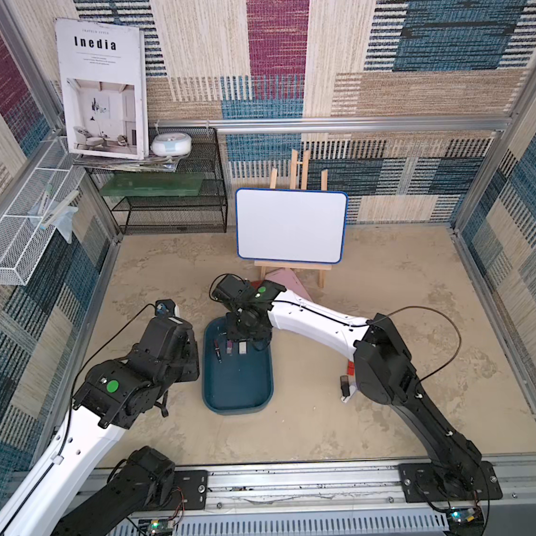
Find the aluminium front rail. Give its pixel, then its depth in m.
(279, 501), 0.738 m
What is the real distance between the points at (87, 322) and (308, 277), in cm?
67.4
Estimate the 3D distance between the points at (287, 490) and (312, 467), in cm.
7.1
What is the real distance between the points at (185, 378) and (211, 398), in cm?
26.5
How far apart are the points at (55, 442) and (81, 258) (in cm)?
74.7
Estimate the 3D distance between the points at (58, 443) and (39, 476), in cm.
3.6
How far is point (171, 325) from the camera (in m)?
0.526
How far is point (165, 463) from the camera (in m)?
0.671
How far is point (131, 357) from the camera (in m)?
0.524
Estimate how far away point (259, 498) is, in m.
0.744
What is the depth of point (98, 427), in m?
0.438
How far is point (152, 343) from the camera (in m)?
0.519
